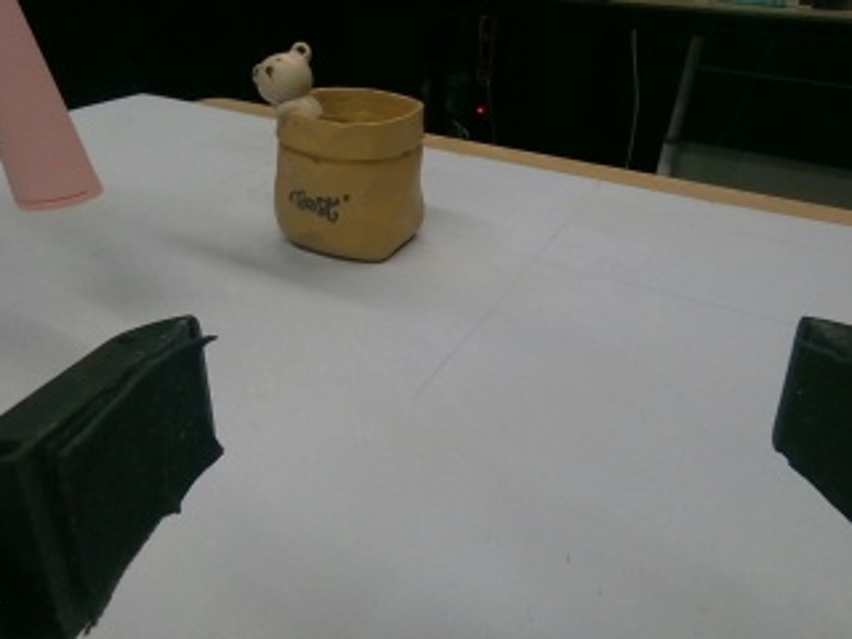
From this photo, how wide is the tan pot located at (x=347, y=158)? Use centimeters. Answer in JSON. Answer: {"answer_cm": 7.6}
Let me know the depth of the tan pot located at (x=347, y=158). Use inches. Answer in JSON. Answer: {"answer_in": 11.2}
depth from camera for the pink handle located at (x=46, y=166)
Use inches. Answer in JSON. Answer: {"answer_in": 8.6}
